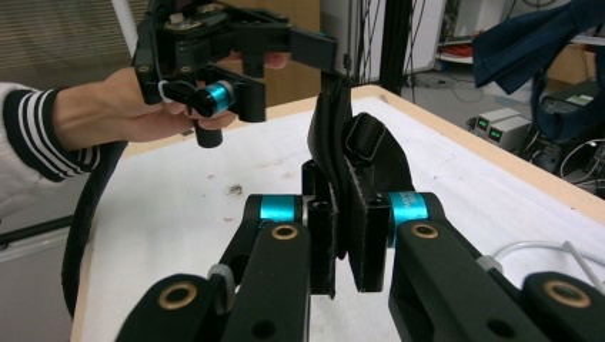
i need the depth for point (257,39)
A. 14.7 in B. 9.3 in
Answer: B
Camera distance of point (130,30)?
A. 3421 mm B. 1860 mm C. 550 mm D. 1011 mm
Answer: B
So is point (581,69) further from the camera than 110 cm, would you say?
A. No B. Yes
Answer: B
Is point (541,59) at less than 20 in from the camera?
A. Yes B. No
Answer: A
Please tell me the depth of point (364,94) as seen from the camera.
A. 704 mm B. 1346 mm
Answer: A
